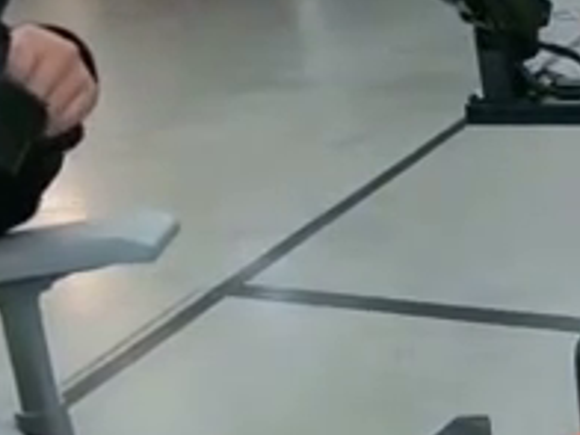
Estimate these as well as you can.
(1) Distance of point (x=477, y=335) from the lens?
a. 58 cm b. 218 cm c. 424 cm d. 112 cm
Solution: b.
(2) Checking: how far is point (x=190, y=190) from my camera right now?
a. 195 cm b. 662 cm c. 359 cm
Solution: c.
(3) How much farther from the camera is point (x=176, y=258) than point (x=258, y=386)?
a. 83 cm b. 169 cm
Solution: a.
(4) Order point (x=516, y=421) and point (x=137, y=365) by distance to the camera: which is closest?
a. point (x=137, y=365) b. point (x=516, y=421)
Solution: b.
(5) Let me know the depth of point (x=374, y=300).
a. 82 cm b. 249 cm c. 143 cm
Solution: b.
(6) I'd like to know the distance between point (x=190, y=190) and point (x=374, y=300).
a. 83 cm b. 127 cm c. 195 cm d. 54 cm
Solution: b.
